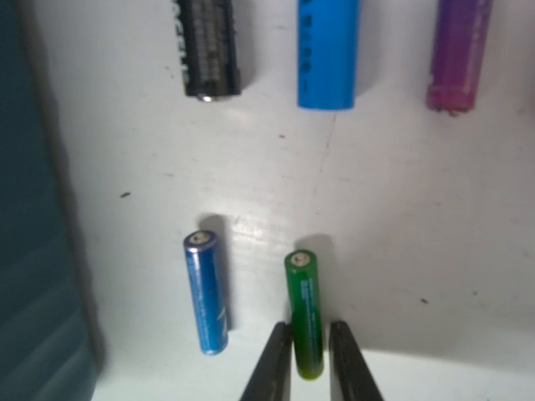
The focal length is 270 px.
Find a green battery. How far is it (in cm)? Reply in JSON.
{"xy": [304, 298], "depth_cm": 8.3}
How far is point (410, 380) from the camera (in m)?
0.097
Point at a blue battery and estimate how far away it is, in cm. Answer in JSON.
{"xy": [206, 291], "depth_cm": 8.8}
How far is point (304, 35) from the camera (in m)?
0.057
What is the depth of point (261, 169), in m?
0.080
